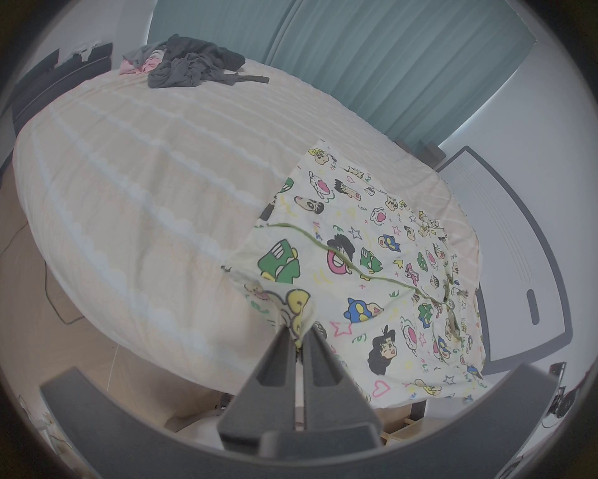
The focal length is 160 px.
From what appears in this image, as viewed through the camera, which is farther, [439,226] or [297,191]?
[439,226]

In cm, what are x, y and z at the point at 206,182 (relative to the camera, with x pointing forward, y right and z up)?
(17.2, -10.9, 6.8)

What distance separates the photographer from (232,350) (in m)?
0.112

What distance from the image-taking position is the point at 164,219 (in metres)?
0.130

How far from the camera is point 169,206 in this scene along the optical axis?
137mm

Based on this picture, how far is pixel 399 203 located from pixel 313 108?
493mm

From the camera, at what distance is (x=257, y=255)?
154 mm

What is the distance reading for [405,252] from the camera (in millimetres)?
283

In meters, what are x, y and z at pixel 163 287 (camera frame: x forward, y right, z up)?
(0.107, -0.111, -0.039)

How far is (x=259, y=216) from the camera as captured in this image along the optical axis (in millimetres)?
183

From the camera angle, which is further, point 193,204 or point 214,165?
point 214,165

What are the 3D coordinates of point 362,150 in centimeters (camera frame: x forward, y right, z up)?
(48.8, 21.9, 30.5)

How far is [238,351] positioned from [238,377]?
2.4 centimetres

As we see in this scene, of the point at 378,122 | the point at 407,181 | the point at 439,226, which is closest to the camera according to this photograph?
the point at 439,226

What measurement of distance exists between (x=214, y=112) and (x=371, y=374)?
481 millimetres

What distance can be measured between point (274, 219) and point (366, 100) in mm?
1583

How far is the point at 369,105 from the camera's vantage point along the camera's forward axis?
1.084 meters

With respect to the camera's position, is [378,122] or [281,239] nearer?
[281,239]

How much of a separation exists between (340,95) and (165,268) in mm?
1649

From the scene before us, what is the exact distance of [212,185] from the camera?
0.174m

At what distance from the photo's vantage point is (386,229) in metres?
0.288

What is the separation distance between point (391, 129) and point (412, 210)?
1.382 meters

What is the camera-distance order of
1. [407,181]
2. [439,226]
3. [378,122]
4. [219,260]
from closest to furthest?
[219,260], [439,226], [407,181], [378,122]
